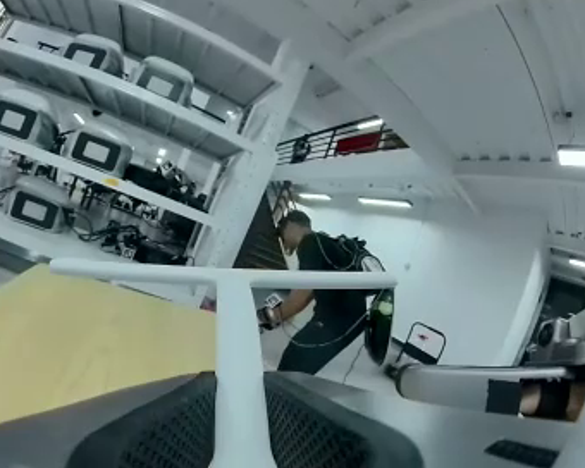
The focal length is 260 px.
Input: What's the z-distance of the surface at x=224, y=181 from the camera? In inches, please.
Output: 66.1 in
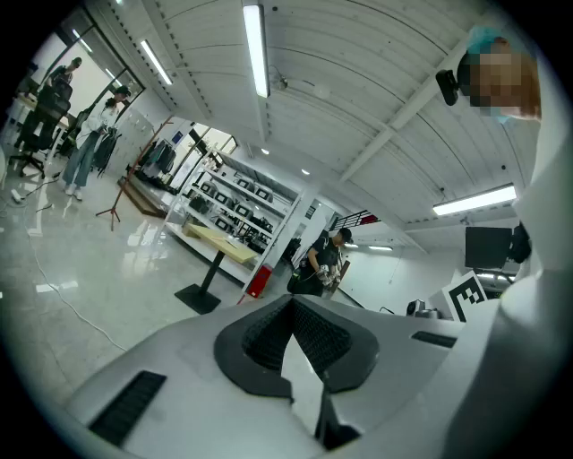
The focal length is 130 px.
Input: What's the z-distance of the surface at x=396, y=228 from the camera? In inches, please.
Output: 110.7 in
